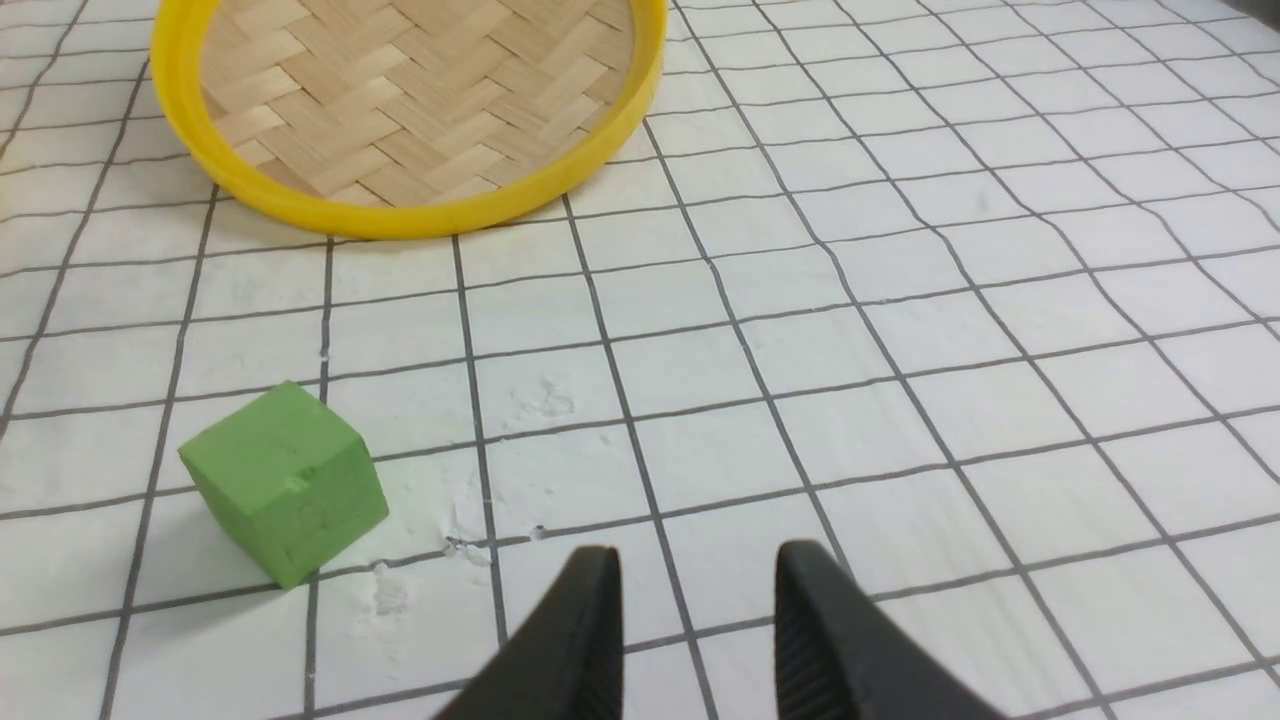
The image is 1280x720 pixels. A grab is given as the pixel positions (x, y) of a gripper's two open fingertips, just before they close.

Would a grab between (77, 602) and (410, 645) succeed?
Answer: No

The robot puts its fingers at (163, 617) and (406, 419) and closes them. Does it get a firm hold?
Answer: Yes

